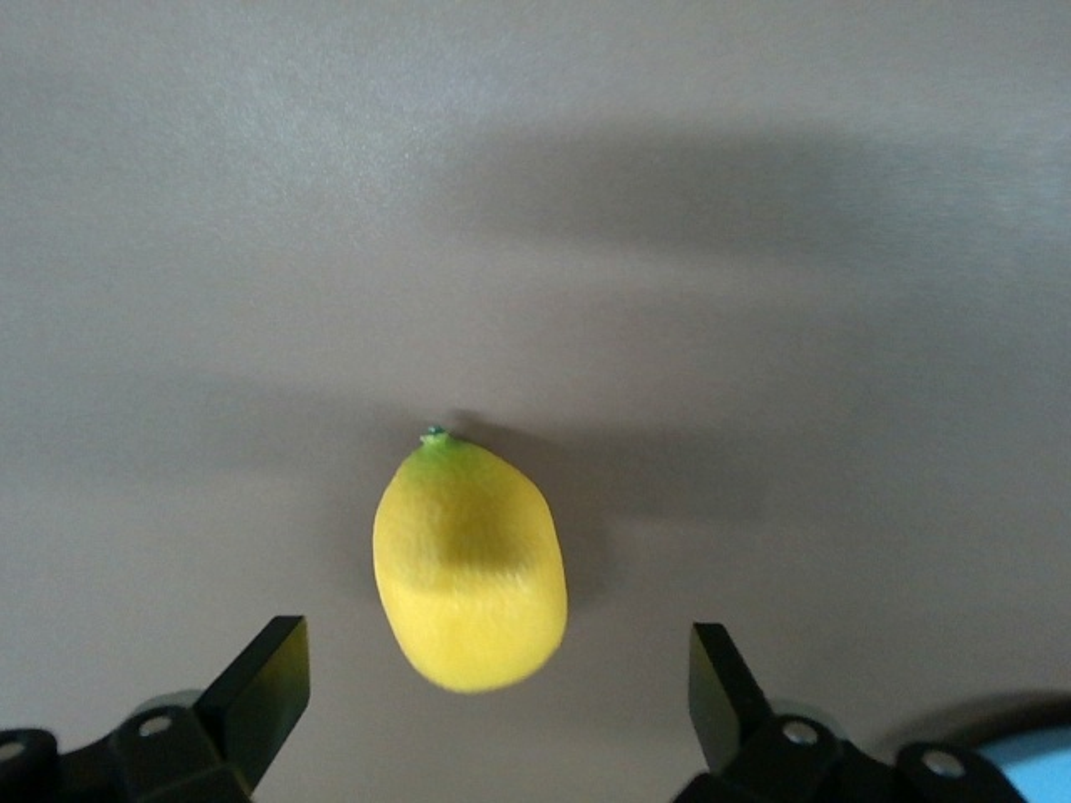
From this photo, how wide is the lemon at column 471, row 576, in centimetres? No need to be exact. Roughly 6cm.
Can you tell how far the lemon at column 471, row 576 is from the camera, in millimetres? Roughly 195mm.
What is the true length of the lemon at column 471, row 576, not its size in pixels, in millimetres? Roughly 88mm.
